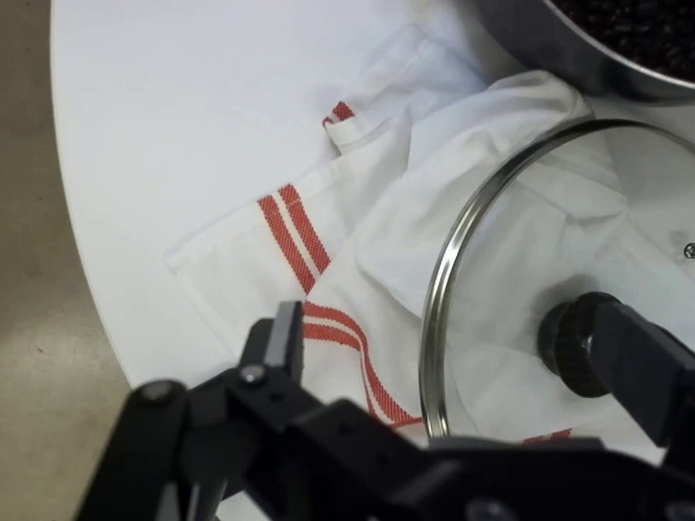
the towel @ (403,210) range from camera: 28.5 cm.
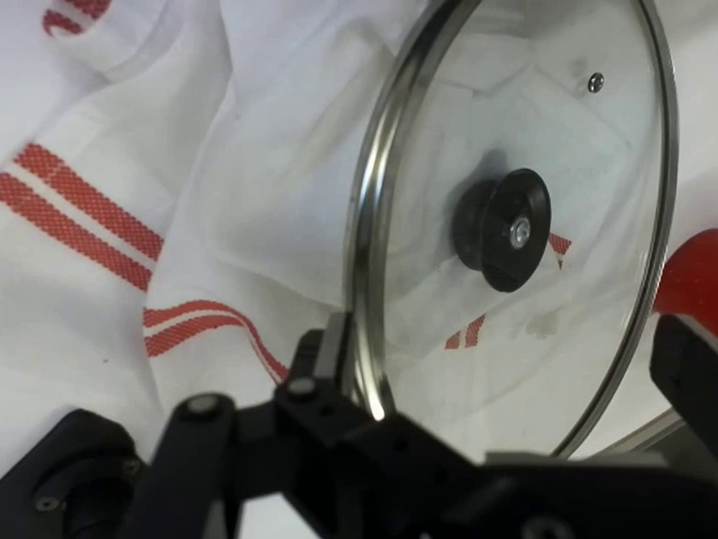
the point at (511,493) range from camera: 7.7 cm.
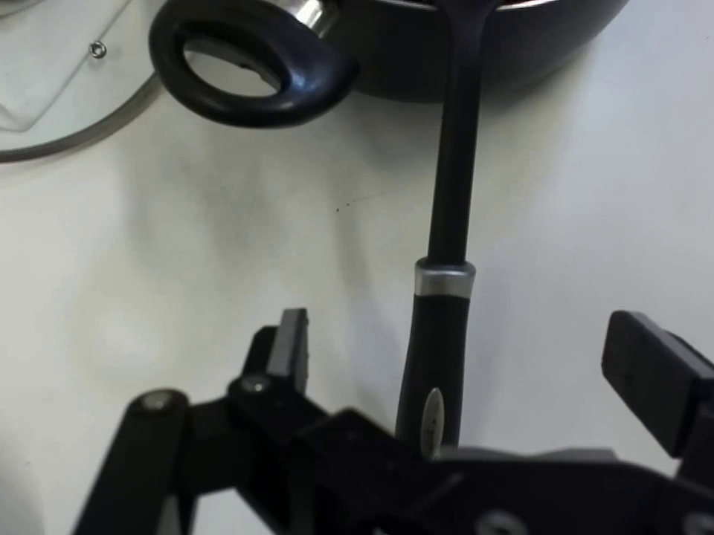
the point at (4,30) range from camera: 32.4 cm.
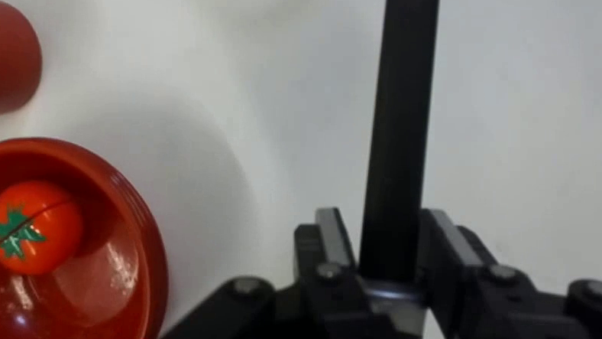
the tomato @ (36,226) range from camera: 31.4 cm.
